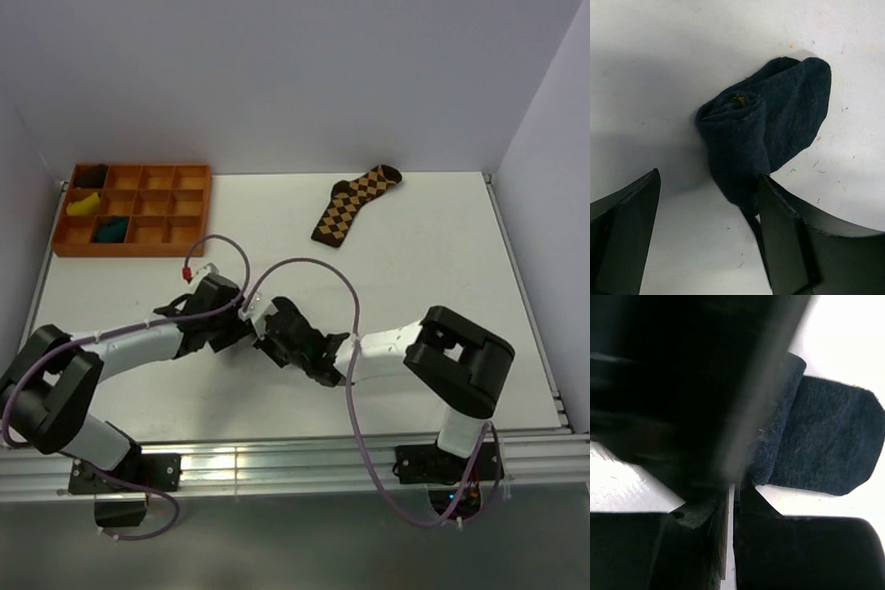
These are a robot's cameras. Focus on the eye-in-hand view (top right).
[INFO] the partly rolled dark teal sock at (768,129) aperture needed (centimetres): 11.2
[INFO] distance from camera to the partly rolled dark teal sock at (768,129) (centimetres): 17.5
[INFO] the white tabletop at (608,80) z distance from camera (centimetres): 12.6
